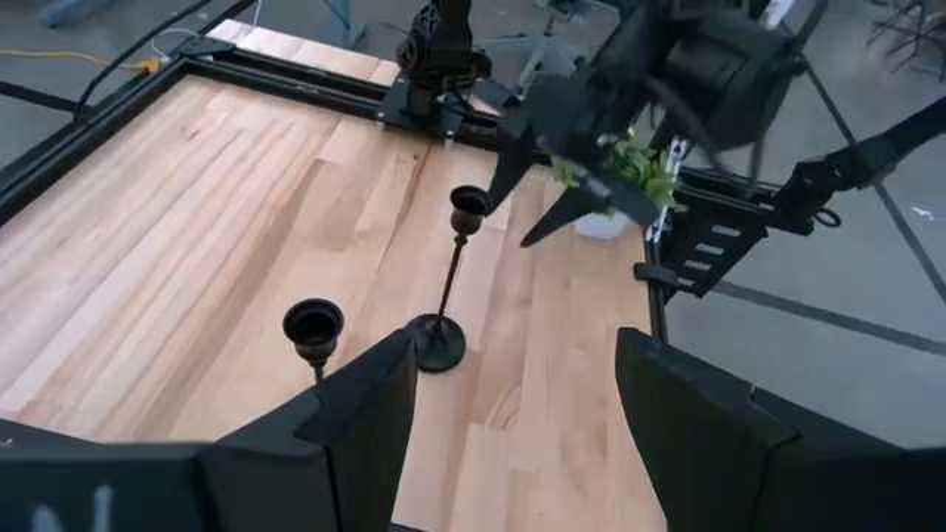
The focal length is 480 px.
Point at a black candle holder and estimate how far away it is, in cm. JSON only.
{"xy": [314, 322], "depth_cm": 27.6}
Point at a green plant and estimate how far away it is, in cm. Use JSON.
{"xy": [636, 163], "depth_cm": 56.2}
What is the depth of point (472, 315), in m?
0.544
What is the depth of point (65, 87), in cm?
196.3
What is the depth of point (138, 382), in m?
0.428
